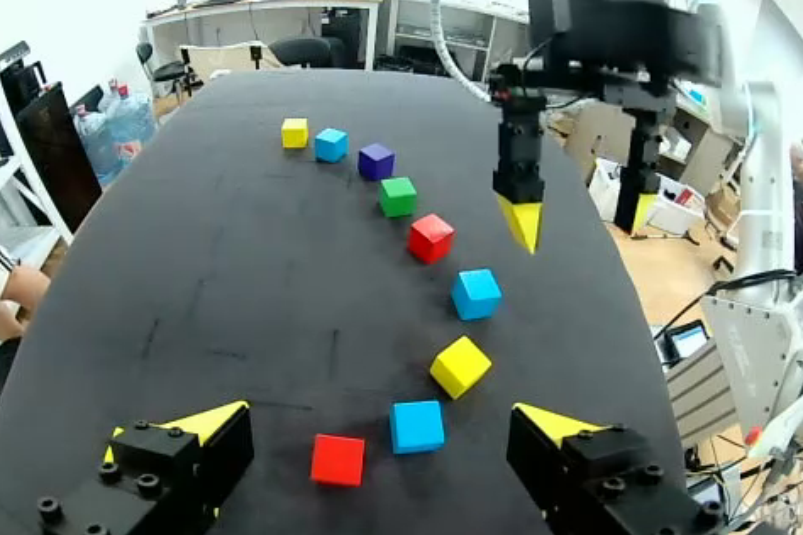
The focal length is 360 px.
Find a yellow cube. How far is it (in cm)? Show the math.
Location: (463, 366)
Edges: (444, 350), (474, 383)
Apparent span = sqrt((474 - 444)^2 + (383 - 350)^2) = 45 px
Physical span ≈ 3.2 cm
Distance = focal length * physical span / apparent span = 360 * 3.2 / 45 = 25.6 cm
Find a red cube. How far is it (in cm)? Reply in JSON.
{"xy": [341, 457], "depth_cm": 20.0}
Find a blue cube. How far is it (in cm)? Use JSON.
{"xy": [417, 425], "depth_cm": 21.6}
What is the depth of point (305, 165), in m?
0.428
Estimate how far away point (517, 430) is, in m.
0.095
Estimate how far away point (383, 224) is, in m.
0.371
